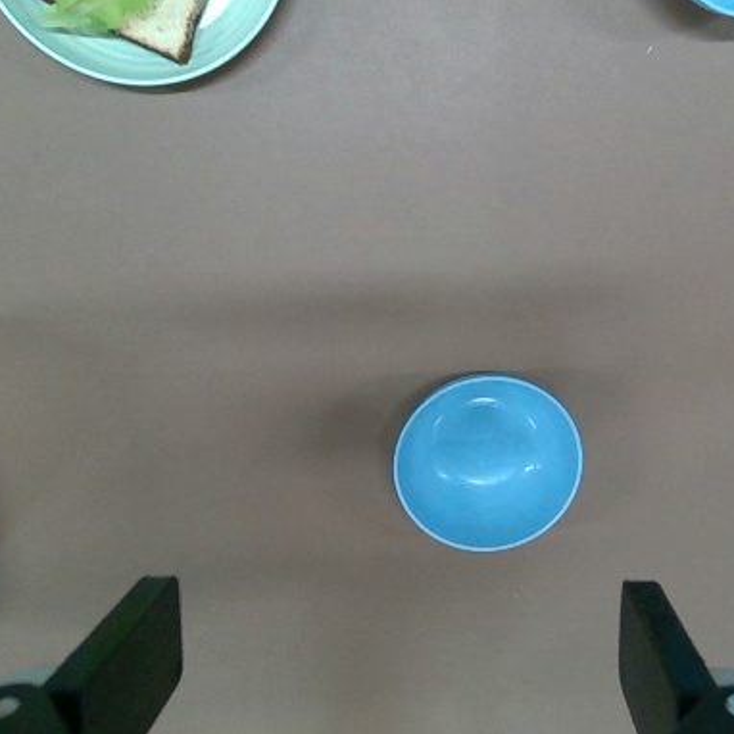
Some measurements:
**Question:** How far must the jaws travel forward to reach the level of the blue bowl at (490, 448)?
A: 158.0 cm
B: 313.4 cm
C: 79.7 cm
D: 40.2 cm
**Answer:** D: 40.2 cm

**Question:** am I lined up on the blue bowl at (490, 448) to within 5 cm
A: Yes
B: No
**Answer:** B: No

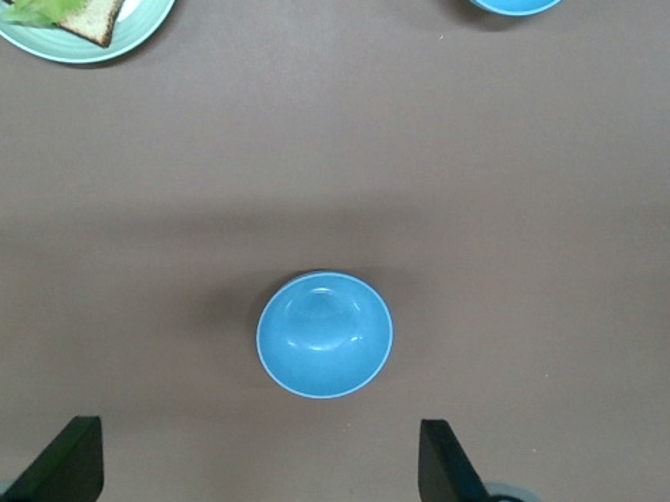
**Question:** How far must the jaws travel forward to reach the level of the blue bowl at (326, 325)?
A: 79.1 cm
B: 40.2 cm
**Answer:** B: 40.2 cm

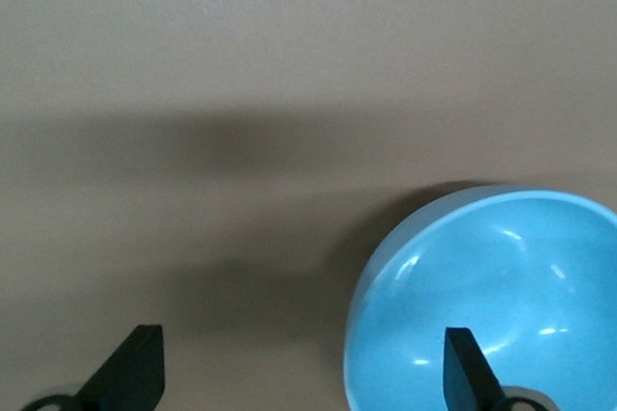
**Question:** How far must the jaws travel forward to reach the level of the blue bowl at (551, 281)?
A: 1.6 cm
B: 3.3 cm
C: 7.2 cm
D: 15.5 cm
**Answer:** C: 7.2 cm

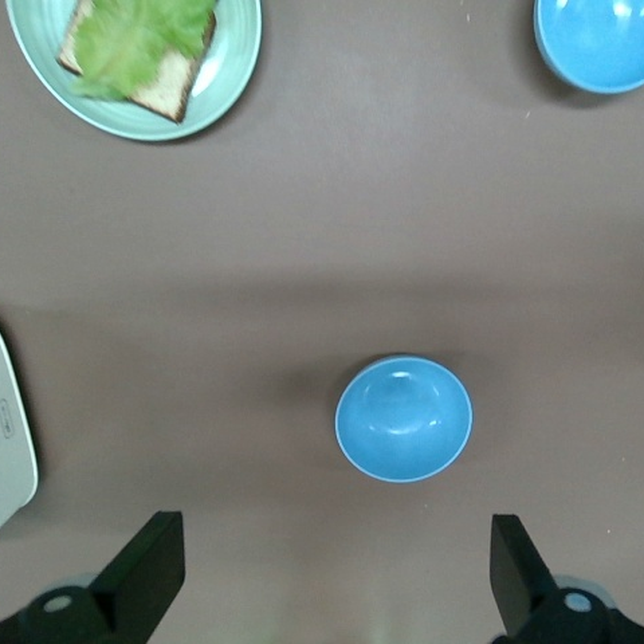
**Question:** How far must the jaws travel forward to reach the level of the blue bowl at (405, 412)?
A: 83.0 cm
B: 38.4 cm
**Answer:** B: 38.4 cm

